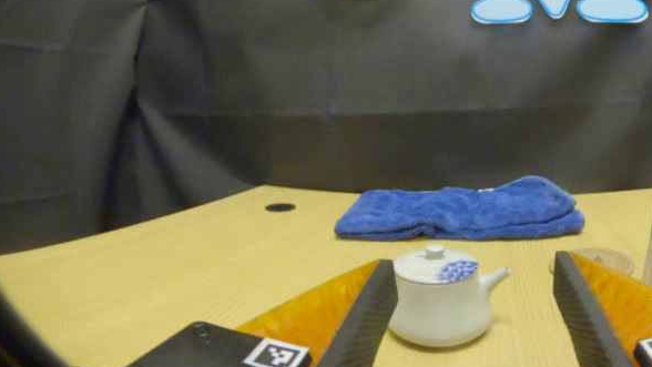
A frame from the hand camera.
how much behind the blue-patterned lid at (437, 265) is the folded blue towel at (462, 210)
Tell me briefly.
Answer: Something like 25.0cm.
Now determine: the spot at (525, 98) or the spot at (285, 338), which is farther from the camera? Answer in a sentence.
Answer: My answer is the spot at (525, 98).
Calculate the distance from the folded blue towel at (462, 210) to the spot at (306, 113). Tell me briefly.
Answer: About 42.0cm apart.
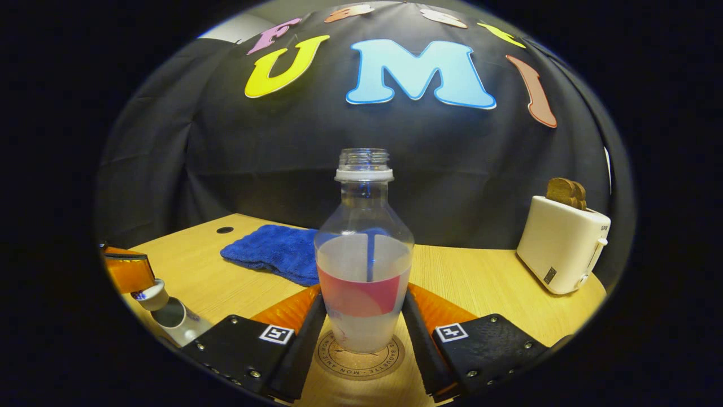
how much behind the spot at (365, 72) is the spot at (251, 210)
Tell me briefly.
Answer: Something like 22.5cm.
Now determine: the blue towel at (271, 251) or the spot at (483, 199), which is farther from the camera? Answer in a sentence.
Answer: My answer is the spot at (483, 199).
Calculate the distance from the blue towel at (271, 251) to the pale wooden bench at (486, 282). Tell me briefly.
Answer: About 37.9cm apart.
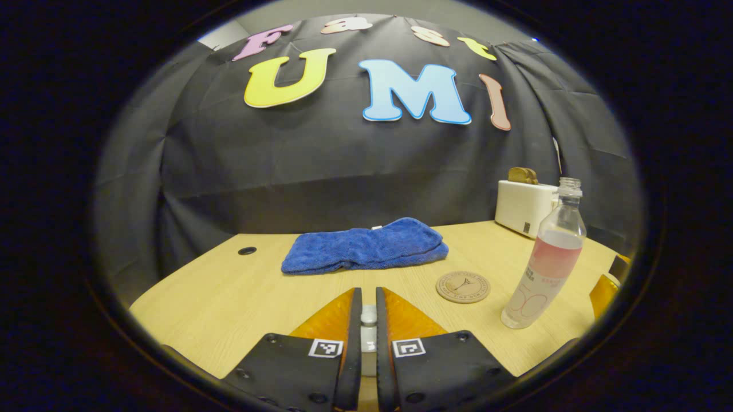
how much behind the teapot lid at (368, 327) is the round coaster at (462, 286)
Tell me briefly.
Answer: Something like 16.3cm.
Now determine: the spot at (480, 169) or the folded blue towel at (366, 244), which is farther from the camera? Answer in a sentence.
Answer: My answer is the spot at (480, 169).
Calculate the distance from the teapot lid at (368, 327) to the folded blue towel at (366, 244). Tell me briefly.
Answer: About 30.6cm apart.
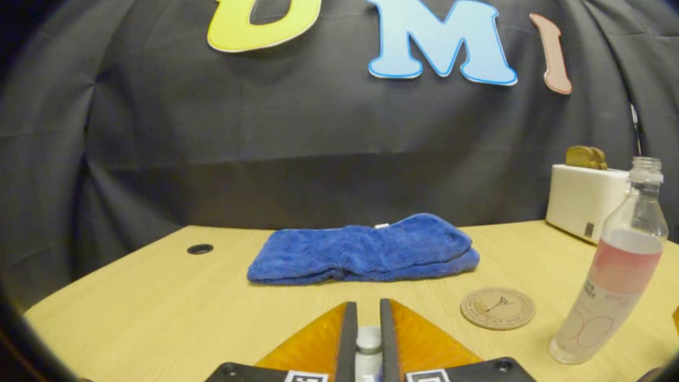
how much behind the folded blue towel at (361, 248) is the spot at (180, 40)
Tell me briefly.
Answer: Something like 9.5cm.
Now determine: the spot at (387, 191) or the round coaster at (498, 308), which is farther from the camera? Answer in a sentence.
Answer: My answer is the spot at (387, 191).
Calculate the distance from the folded blue towel at (361, 248) to the round coaster at (498, 308). Tell me briefly.
Answer: About 22.8cm apart.
